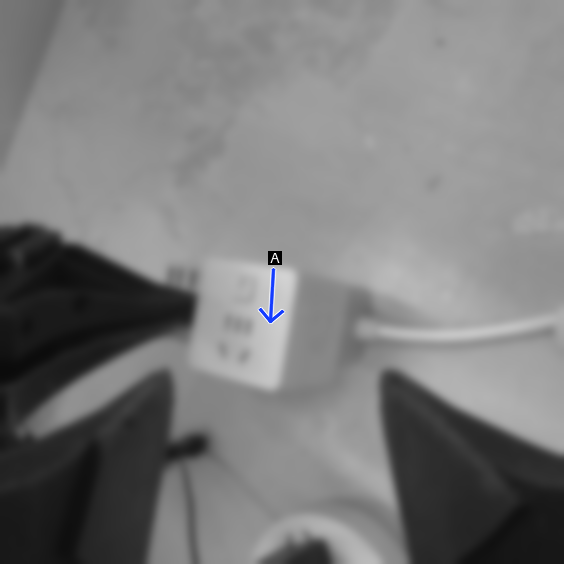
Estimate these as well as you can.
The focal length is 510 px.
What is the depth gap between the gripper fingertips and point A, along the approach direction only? 7.4 cm
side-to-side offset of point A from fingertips 0.4 cm to the left
